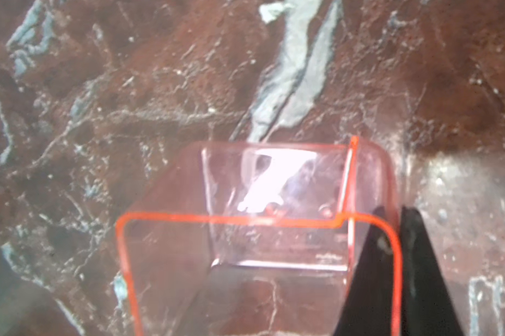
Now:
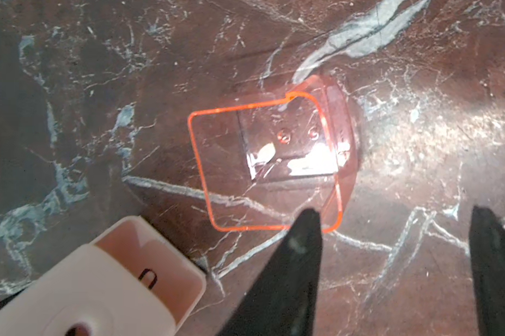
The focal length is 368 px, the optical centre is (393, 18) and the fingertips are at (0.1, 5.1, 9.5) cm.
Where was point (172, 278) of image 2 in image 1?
out of view
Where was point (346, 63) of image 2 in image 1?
[289, 137]
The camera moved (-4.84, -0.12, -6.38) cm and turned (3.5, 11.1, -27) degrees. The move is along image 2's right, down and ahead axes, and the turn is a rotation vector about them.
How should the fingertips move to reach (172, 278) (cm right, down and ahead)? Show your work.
Match in image 1: out of view, so can't triangulate
Depth ~ 18.6 cm
Right of the camera ~ -11.2 cm
Down from the camera ~ 12.3 cm
From the fingertips = (right, down, depth) - fingertips = (-11.2, 12.3, 18.6) - (0.1, 5.1, 9.5) = (-11.3, 7.2, 9.1) cm
If I closed now, would that point be between the fingertips? no
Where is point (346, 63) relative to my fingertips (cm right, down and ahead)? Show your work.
Match in image 1: (289, 137)
Lens distortion: small
Corrected for the turn = (289, 137) rotated by (-3.5, -11.1, 27) degrees = (151, 89)
Disparity in x = 151 - 346 = -195 px
Pixels from centre = 151 - 393 = -242 px
Depth = (focal length * move right - pixels from centre * move ahead) / disparity = (368 * (-4.84) - (-242) * (-6.38)) / (-195) = (-1781.12 - 1543.96) / (-195) = -3325.08 / (-195) = 17.1 cm
Right of the camera = (x - centre x) * depth / focal length = (346 - 393) * 17.1 / 368 = -2.2 cm
Down from the camera = (y - centre y) * depth / focal length = (63 - 18) * 17.1 / 368 = 2.1 cm
From the fingertips = (right, down, depth) - fingertips = (-2.2, 2.1, 17.1) - (0.1, 5.1, 9.5) = (-2.3, -3.0, 7.6) cm
If I closed now, would that point be between the fingertips? no
